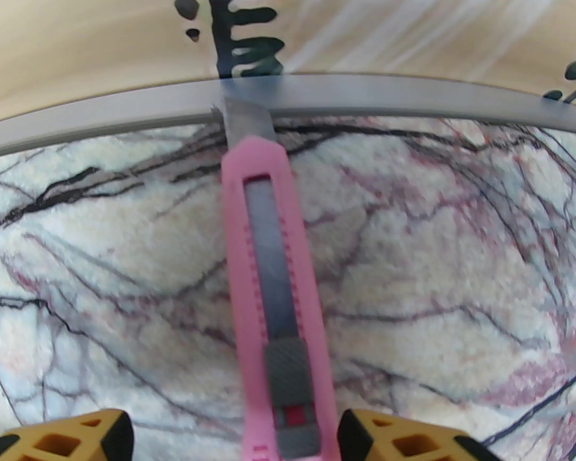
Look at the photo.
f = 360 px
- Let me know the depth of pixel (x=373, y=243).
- It's 127 millimeters away.
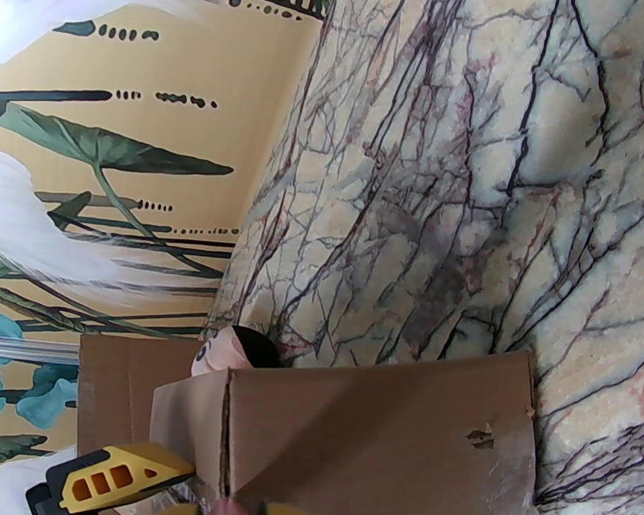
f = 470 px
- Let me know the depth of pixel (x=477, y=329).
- It's 279 millimeters away.
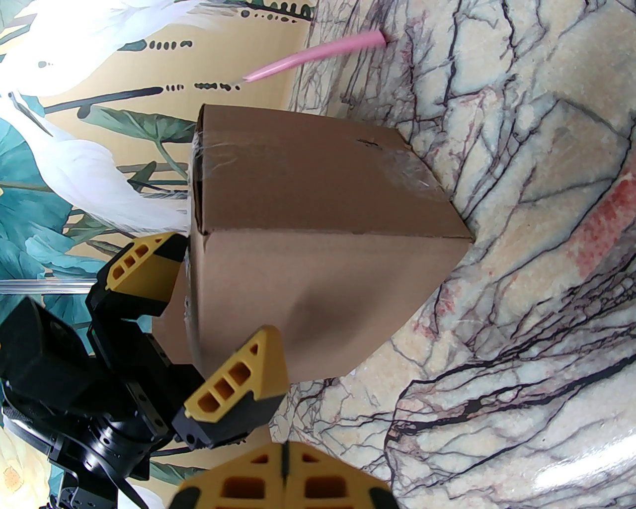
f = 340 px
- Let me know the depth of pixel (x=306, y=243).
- It's 156 millimeters away.
